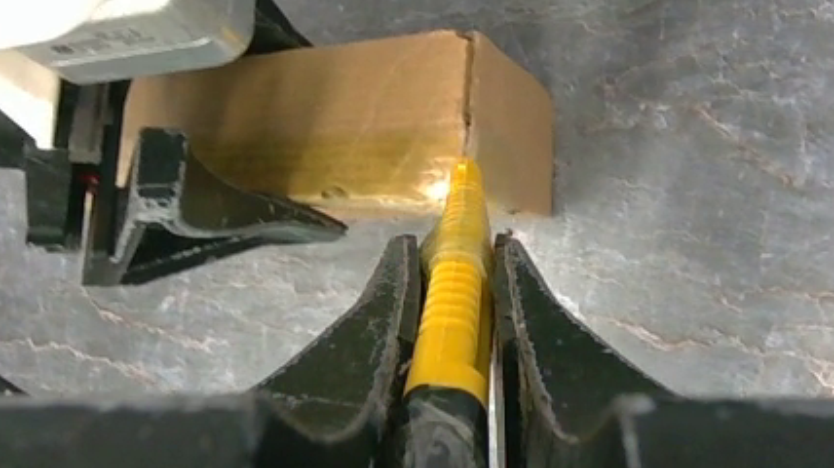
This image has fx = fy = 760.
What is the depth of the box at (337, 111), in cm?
24.6
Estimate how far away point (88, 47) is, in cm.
13.2
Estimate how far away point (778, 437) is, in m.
0.033
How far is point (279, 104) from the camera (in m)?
0.252
